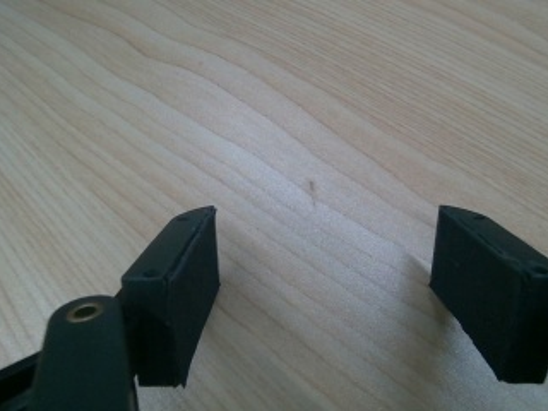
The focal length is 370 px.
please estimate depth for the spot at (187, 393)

~9.4 cm

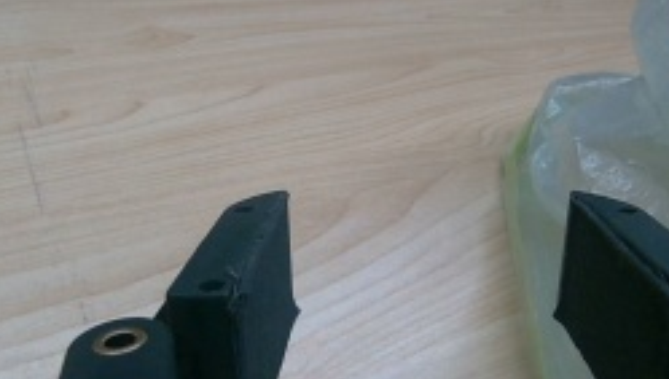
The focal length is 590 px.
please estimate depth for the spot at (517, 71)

~38.7 cm

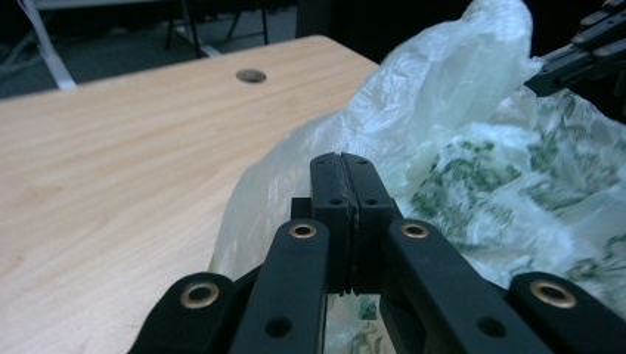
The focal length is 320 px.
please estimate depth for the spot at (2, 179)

~30.5 cm

